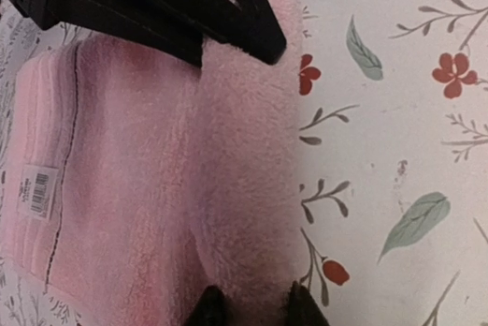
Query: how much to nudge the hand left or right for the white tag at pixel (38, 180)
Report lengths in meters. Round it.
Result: Estimate: 0.14 m left.
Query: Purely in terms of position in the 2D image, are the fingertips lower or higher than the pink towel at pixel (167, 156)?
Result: The fingertips are lower in the 2D image.
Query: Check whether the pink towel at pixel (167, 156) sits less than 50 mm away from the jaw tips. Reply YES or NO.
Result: NO
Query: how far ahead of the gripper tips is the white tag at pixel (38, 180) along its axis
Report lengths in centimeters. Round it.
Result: Looks like 8 cm.
